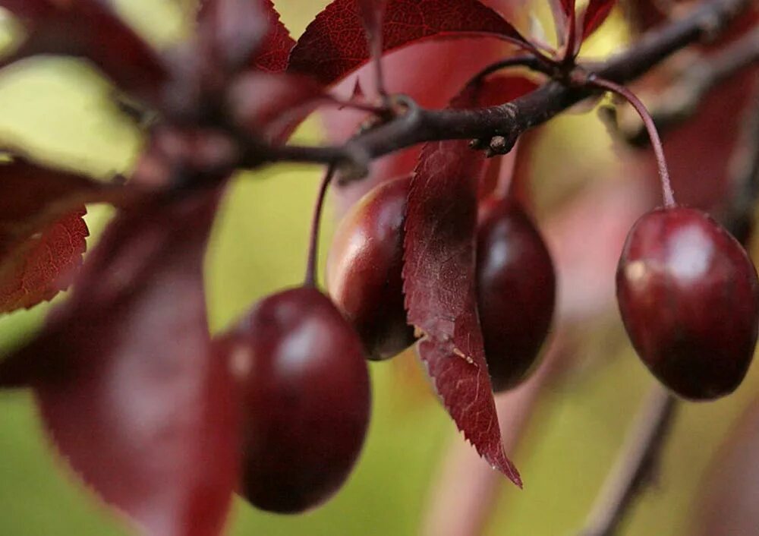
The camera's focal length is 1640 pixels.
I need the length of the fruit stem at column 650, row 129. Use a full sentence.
The physical length of the fruit stem at column 650, row 129 comes to roughly 2.0 centimeters.
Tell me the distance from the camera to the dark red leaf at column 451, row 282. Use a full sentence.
The estimated depth of the dark red leaf at column 451, row 282 from the camera is 20.9 centimeters.
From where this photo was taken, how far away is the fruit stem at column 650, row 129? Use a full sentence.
The scene depth at the fruit stem at column 650, row 129 is 21.4 centimeters.
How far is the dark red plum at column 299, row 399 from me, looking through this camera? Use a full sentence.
From the lens, the dark red plum at column 299, row 399 is about 17.6 centimeters away.
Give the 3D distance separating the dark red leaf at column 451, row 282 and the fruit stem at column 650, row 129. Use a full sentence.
A string stretched from the dark red leaf at column 451, row 282 to the fruit stem at column 650, row 129 would measure 3.3 centimeters.
